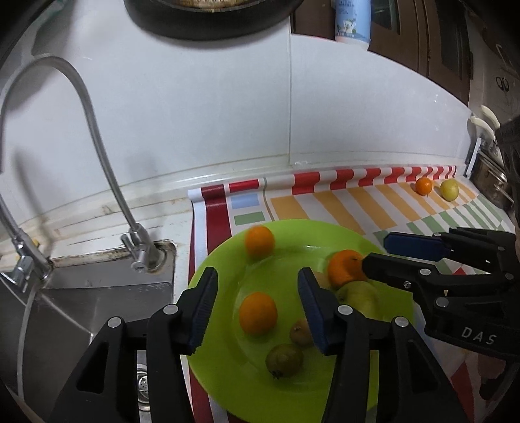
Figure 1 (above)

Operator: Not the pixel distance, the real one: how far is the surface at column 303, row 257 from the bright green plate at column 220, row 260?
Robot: 8.9 centimetres
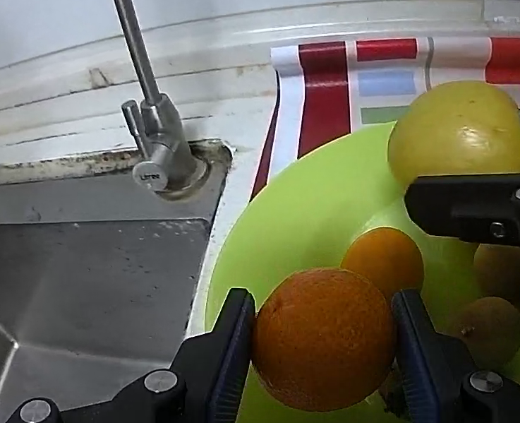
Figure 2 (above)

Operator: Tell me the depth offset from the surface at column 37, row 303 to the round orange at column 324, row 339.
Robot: -14.1 centimetres
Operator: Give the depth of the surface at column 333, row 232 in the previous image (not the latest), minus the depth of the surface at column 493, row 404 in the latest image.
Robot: 15.9 centimetres
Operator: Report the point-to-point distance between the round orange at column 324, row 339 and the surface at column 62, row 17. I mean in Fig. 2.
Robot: 33.8 centimetres
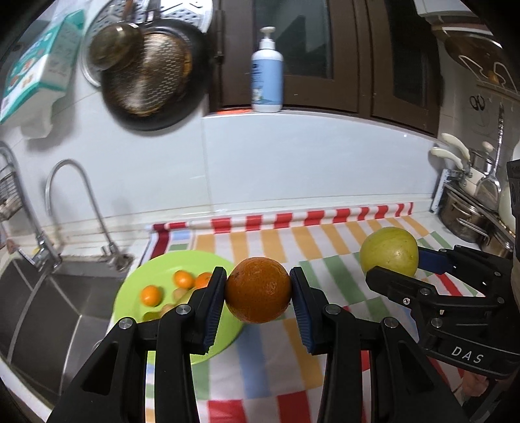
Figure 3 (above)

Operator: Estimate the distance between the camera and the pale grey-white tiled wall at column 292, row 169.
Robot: 40.7 centimetres
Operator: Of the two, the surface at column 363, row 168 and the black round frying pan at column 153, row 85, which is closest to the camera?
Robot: the black round frying pan at column 153, row 85
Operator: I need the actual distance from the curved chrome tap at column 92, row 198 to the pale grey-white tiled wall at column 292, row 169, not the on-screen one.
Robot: 40.6 centimetres
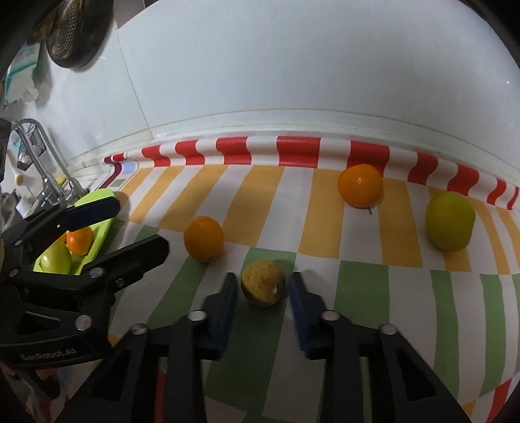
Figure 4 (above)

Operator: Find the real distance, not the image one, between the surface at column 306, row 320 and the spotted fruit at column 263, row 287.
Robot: 3.9 centimetres
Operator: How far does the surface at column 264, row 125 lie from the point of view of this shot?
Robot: 20.7 centimetres
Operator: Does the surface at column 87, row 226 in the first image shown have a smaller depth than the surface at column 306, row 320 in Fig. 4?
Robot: no
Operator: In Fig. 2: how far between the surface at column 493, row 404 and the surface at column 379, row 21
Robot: 27.9 centimetres
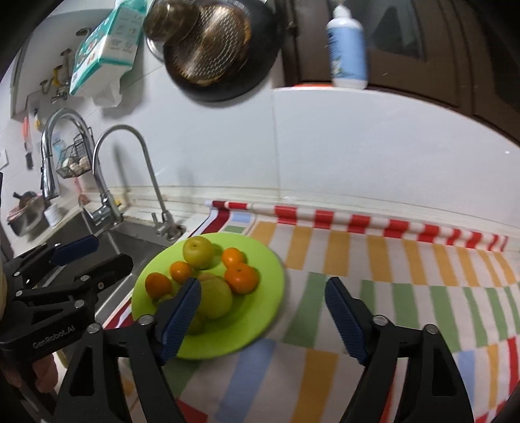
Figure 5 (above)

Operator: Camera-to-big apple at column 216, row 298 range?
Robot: 20.5 centimetres
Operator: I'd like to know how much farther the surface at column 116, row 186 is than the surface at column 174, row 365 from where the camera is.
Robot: 39.7 centimetres
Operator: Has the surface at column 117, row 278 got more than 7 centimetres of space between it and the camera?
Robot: yes
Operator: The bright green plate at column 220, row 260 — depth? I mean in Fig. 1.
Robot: 20.2 centimetres
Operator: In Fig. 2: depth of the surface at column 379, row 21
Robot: 28.0 centimetres
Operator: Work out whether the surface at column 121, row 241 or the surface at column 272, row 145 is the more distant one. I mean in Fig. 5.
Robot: the surface at column 121, row 241
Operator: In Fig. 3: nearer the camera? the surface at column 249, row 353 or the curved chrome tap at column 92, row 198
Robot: the surface at column 249, row 353
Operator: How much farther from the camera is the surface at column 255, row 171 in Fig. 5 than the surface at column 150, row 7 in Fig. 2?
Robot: 7.0 centimetres
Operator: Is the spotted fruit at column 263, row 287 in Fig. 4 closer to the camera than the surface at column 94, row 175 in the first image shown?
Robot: yes
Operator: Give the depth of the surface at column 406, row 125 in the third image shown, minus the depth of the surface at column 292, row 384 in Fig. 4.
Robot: 34.0 centimetres
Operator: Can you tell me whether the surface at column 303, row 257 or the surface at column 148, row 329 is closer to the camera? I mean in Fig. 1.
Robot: the surface at column 148, row 329
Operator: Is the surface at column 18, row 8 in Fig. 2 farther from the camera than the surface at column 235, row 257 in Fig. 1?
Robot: yes
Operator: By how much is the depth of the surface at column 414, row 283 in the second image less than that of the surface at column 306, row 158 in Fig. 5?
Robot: 17.6 centimetres
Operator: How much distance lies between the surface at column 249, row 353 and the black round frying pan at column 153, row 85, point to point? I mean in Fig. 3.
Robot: 42.5 centimetres
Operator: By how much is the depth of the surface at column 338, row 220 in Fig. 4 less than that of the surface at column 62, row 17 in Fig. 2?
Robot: 15.0 centimetres
